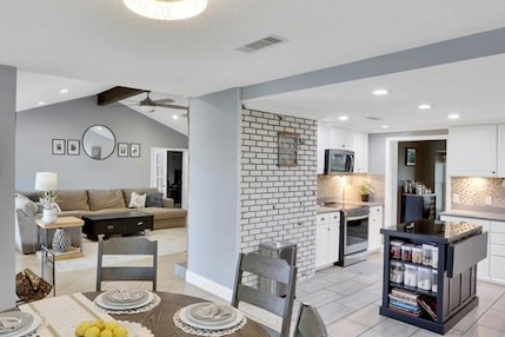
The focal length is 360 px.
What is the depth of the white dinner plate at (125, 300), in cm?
188.4
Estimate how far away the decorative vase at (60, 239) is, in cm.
573.8
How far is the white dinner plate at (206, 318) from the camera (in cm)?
164.7
